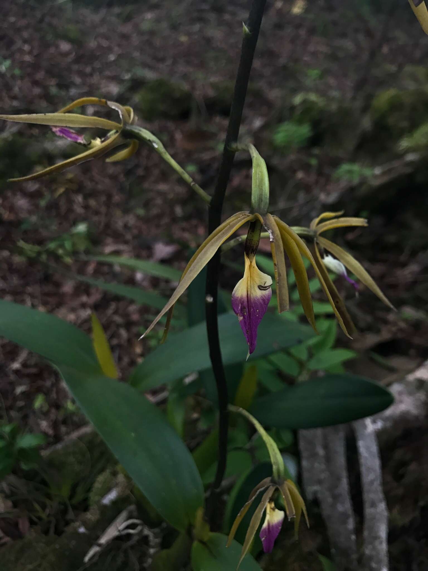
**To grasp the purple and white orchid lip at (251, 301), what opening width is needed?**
1.4 cm.

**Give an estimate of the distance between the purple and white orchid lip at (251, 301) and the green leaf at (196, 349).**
12.8 cm.

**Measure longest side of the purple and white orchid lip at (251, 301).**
3.6 cm.

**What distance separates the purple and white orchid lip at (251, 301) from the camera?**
16.4 cm.

